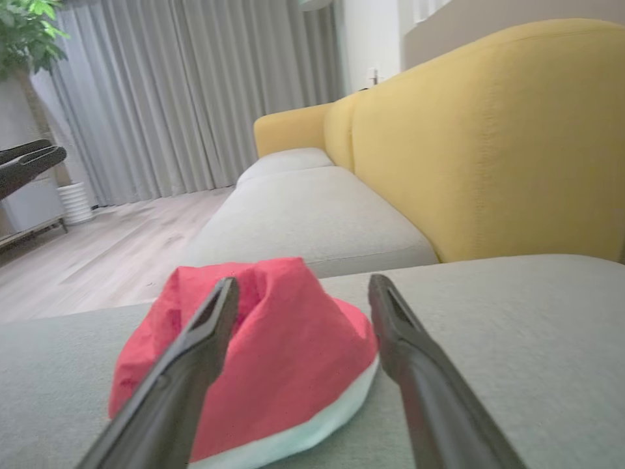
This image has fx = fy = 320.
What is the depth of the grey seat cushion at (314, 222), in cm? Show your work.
True size ~ 50.5 cm
Edge pixels: (194, 238), (398, 212)
Size in pixels = sqrt((398 - 194)**2 + (238 - 212)**2) = 206 px
Depth = focal length * true size / size in pixels = 320 * 50.5 / 206 = 78.4 cm
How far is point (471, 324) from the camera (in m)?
0.302
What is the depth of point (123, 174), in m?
3.621
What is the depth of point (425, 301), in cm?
35.0
